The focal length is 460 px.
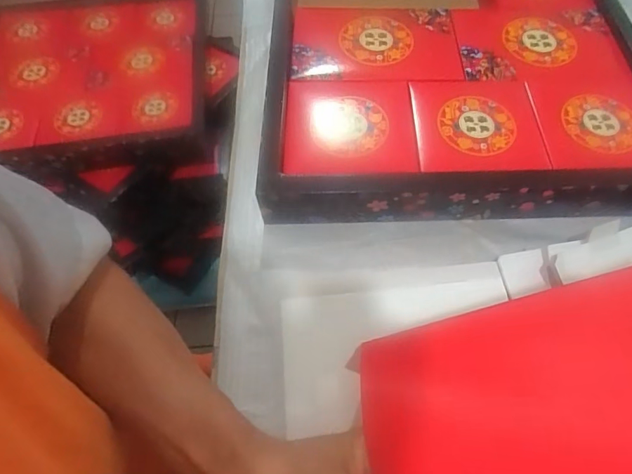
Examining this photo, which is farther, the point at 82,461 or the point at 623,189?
the point at 623,189

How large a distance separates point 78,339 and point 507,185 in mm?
351

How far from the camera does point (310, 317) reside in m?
0.389

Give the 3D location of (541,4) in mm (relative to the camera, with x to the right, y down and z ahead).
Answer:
(286, -294, 527)

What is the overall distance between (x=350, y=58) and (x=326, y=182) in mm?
184

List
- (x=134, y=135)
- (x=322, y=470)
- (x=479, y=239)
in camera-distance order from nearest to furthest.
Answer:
(x=322, y=470) < (x=479, y=239) < (x=134, y=135)

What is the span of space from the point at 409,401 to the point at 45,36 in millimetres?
1053

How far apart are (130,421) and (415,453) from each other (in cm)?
16.4

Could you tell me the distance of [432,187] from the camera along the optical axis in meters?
0.397

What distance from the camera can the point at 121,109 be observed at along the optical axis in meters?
0.843

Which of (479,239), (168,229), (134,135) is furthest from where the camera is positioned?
(168,229)

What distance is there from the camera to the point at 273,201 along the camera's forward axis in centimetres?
41.5

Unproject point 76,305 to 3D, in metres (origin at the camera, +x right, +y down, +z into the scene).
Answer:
(-0.159, 0.044, 0.326)

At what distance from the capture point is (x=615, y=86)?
1.548 feet

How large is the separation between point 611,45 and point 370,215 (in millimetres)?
370

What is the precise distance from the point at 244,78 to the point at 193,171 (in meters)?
0.351

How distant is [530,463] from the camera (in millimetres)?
238

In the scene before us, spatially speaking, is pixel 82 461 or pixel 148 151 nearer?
pixel 82 461

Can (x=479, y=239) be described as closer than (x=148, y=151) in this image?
Yes

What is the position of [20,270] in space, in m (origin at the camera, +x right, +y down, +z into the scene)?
(-0.159, 0.017, 0.266)

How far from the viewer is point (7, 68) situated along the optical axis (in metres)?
0.917

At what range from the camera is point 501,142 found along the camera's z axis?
0.431 metres

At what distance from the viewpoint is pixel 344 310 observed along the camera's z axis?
15.24 inches
